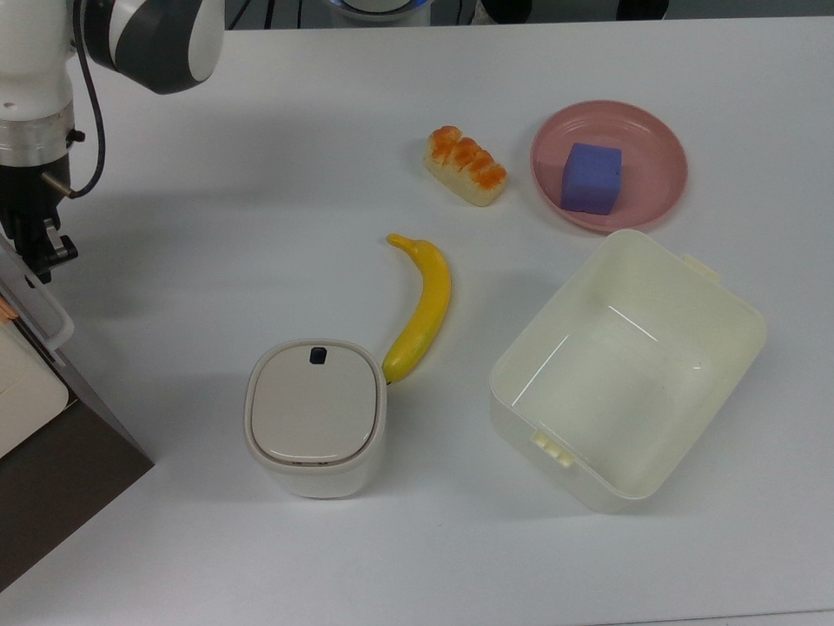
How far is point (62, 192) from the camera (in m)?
0.698
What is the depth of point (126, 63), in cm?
63.5
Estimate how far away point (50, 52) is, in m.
0.585
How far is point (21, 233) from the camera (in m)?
0.716
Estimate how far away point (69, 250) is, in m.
0.715
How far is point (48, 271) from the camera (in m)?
0.778
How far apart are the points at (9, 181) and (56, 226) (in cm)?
6.4
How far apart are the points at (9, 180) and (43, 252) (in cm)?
8.1
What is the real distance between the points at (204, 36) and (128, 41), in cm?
5.9
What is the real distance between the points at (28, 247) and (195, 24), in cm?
28.1
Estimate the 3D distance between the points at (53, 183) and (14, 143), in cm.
6.3
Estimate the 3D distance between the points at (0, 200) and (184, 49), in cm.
21.4
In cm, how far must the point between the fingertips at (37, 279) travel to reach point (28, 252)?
6.3
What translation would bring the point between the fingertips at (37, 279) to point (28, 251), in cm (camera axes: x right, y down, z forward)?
1.9, -2.4, -5.5
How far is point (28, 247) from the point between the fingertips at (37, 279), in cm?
7.0
